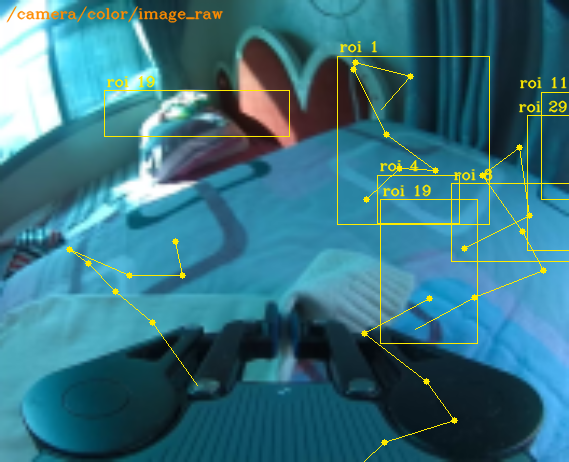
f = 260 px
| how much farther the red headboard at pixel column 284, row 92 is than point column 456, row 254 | 750 millimeters. |
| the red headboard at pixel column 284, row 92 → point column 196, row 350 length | 1125 millimeters. |
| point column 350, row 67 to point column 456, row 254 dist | 665 millimeters. |
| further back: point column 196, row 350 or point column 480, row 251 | Point column 480, row 251. |
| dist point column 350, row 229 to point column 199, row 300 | 174 millimeters. |
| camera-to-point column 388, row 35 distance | 532 millimeters. |
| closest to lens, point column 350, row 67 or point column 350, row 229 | Point column 350, row 229. |
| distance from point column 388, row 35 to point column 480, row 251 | 681 millimeters. |
